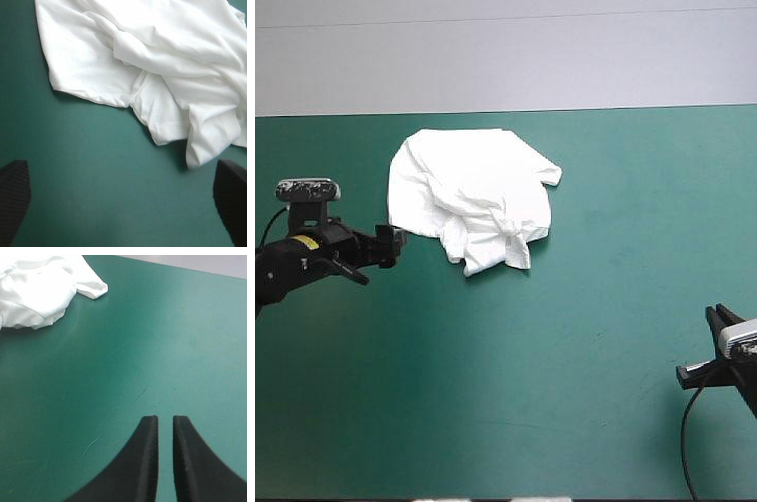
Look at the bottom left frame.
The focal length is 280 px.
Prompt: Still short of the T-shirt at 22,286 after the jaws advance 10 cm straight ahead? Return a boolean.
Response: true

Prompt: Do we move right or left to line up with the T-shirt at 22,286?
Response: left

